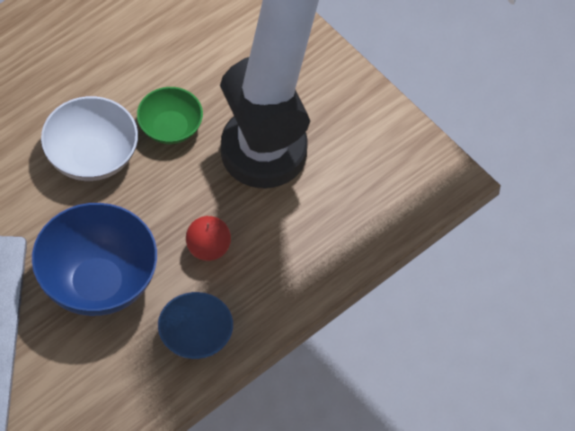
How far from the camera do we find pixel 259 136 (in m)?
3.218

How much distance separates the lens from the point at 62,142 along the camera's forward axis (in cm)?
335.8

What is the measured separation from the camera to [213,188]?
10.933ft

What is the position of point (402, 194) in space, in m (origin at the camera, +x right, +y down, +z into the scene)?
(0.166, -0.031, 3.333)

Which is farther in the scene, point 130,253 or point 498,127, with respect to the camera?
point 498,127

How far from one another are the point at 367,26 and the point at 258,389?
0.816 metres

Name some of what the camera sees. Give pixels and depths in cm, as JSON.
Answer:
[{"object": "bowl", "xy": [94, 259], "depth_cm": 326.2}]

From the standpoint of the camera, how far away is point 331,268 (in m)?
3.265

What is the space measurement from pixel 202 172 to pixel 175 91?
13.4 cm

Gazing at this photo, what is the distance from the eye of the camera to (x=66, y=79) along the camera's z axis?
342.7 centimetres

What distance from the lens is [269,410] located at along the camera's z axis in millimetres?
4013

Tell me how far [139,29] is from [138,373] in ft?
1.928

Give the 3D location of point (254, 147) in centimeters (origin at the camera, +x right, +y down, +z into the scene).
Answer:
(-4.6, -9.6, 323.9)

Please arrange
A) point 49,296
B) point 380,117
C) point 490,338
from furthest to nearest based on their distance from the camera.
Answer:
point 490,338 → point 380,117 → point 49,296

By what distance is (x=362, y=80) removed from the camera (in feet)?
11.274

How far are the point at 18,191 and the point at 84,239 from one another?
0.137 m

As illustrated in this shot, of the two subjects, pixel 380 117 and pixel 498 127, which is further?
pixel 498 127

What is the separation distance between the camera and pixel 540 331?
13.466 feet
